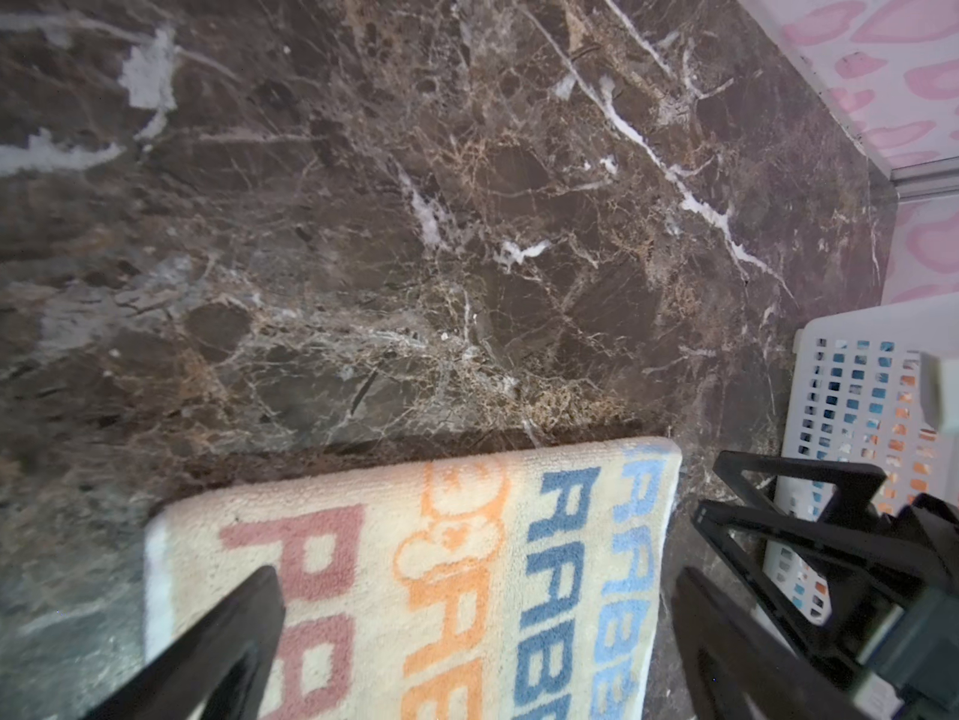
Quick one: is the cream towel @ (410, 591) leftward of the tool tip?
yes
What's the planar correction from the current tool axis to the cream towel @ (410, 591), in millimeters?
left by 23 mm; down by 61 mm
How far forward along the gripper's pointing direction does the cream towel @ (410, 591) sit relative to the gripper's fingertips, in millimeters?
43 mm
